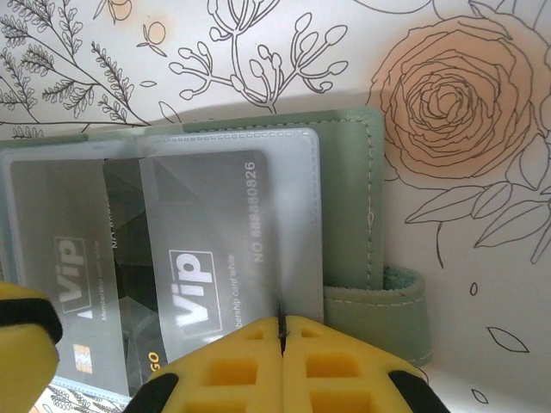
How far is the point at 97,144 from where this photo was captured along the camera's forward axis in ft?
0.36

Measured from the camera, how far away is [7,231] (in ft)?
0.43

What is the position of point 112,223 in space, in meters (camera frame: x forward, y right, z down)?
(0.109, -0.054, 0.006)

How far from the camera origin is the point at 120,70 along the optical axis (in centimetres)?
11.4

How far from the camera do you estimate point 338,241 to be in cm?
8.9

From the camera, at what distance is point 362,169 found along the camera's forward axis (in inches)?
3.33

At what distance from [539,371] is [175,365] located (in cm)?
8.7

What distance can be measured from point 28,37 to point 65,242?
79mm

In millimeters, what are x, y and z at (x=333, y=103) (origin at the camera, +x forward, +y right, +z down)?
(91, 15, -28)

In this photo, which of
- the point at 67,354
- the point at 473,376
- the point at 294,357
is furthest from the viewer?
the point at 67,354

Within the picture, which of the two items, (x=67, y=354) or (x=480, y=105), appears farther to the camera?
(x=67, y=354)

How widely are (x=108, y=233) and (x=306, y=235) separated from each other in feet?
0.22

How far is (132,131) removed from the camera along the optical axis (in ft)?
0.38

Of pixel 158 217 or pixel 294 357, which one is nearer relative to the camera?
pixel 294 357

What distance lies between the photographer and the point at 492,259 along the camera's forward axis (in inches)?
3.25

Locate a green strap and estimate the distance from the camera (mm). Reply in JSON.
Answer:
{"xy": [405, 314], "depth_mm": 82}

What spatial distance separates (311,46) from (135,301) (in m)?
0.10

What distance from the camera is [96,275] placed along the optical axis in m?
0.12
